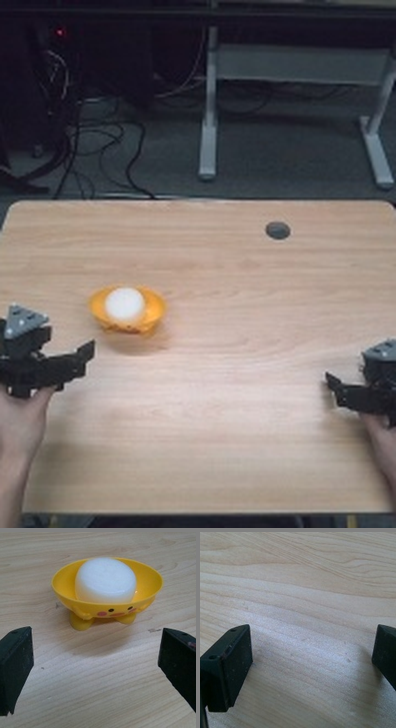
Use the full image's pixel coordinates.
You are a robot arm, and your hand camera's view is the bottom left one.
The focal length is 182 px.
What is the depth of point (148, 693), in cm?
18.9
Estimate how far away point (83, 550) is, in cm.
32.0
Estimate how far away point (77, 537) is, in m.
0.34
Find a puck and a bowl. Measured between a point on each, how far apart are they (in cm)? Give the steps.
Puck: at (105, 579), depth ≈ 18.4 cm
Bowl: at (148, 586), depth ≈ 21.9 cm
Offset across the image ≈ 5.7 cm
Depth offset = 21.9 - 18.4 = 3.5 cm
Distance = √(offset across the image² + depth offset²) = √(5.7² + 3.5²) = 6.7 cm
